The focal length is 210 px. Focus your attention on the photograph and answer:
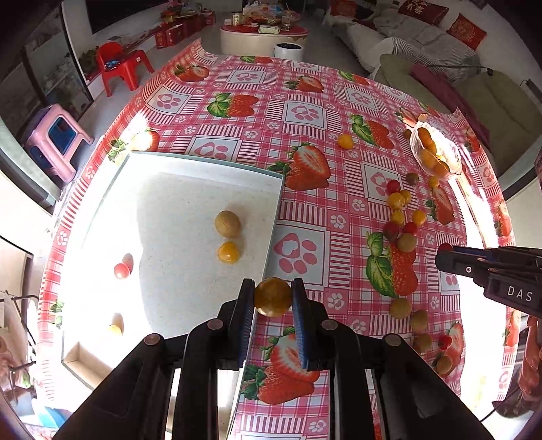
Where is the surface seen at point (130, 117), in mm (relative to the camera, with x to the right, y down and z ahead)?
(-230, -183, 242)

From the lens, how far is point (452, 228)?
26.2cm

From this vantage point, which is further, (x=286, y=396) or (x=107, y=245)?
(x=107, y=245)

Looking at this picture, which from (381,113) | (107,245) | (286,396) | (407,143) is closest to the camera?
(286,396)

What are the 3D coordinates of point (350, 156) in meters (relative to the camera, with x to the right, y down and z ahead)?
(0.117, -0.112, 0.288)

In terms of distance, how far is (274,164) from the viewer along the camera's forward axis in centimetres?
26.8

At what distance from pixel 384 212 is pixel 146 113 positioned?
41.0 cm

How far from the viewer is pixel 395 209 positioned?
24.8cm

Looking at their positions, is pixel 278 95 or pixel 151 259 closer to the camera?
pixel 151 259

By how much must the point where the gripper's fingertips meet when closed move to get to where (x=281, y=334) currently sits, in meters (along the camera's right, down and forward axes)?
(0.009, 0.068, 0.060)

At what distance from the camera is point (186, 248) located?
210 mm

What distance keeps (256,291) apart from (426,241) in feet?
0.883

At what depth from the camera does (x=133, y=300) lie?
7.09 inches

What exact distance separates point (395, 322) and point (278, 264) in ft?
0.523

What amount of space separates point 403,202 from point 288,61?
44.8 centimetres

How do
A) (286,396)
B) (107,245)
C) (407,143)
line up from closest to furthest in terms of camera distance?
(286,396), (107,245), (407,143)

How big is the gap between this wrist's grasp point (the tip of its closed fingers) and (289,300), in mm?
20

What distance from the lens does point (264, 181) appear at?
233mm

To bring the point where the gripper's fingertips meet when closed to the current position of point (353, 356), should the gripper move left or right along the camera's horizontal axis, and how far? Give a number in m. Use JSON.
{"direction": "right", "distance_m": 0.028}

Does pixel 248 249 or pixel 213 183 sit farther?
pixel 213 183

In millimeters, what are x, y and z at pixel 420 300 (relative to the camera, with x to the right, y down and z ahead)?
(192, 91, 213)

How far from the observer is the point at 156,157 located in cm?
22.0

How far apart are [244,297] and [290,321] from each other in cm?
11.8

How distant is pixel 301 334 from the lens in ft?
0.249

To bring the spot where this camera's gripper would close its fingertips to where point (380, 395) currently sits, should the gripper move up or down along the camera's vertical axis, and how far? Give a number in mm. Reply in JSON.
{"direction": "down", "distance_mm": 21}

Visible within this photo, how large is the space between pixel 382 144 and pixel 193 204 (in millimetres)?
324

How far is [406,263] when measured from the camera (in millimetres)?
231
